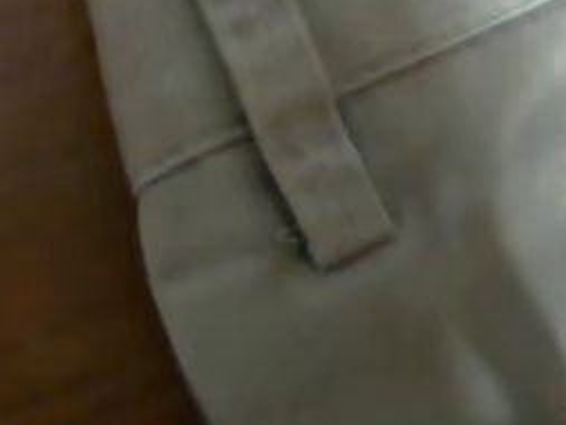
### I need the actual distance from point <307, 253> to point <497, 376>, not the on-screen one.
Roughly 3.5 cm.

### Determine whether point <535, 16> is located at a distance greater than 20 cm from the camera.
No.

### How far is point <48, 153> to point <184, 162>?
Roughly 1.9 cm.

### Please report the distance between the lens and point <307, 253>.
Roughly 9.4 cm.

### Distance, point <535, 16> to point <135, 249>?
Roughly 6.6 cm.

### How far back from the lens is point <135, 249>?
Roughly 10.2 cm.

